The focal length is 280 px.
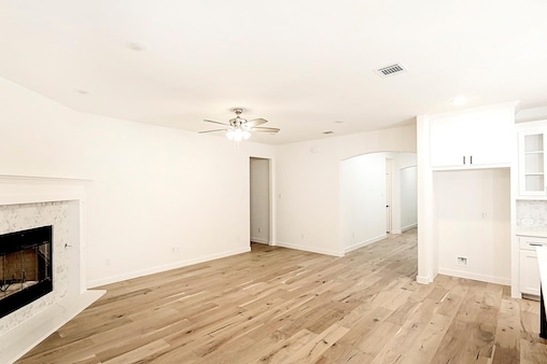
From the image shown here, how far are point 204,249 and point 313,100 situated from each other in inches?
150

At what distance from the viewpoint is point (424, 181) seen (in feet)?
15.7

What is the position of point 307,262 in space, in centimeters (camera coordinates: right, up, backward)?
(68, -171, -590)

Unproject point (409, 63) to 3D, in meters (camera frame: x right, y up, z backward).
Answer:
(1.28, 1.13, -2.79)

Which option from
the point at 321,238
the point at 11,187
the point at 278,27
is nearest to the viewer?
the point at 278,27

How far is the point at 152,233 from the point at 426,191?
4806 mm

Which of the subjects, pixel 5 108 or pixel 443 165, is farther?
pixel 443 165

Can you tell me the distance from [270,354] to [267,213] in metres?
5.30

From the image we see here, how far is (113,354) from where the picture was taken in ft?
8.03

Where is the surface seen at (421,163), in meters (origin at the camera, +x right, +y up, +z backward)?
(2.41, 0.30, -4.82)

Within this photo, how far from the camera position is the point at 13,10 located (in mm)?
1675

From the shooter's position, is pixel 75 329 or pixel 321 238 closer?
pixel 75 329

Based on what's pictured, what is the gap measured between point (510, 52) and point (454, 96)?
125 centimetres

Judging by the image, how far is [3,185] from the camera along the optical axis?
2.56m

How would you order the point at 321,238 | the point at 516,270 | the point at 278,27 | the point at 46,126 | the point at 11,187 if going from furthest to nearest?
the point at 321,238 → the point at 516,270 → the point at 46,126 → the point at 11,187 → the point at 278,27

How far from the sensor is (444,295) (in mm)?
4240

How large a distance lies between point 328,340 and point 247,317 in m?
1.00

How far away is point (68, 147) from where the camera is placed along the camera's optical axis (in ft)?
12.3

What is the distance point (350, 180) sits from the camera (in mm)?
7021

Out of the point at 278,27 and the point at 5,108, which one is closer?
the point at 278,27

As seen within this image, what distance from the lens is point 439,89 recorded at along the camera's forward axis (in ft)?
11.8

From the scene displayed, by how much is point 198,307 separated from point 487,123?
492 cm

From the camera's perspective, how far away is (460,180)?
521 centimetres
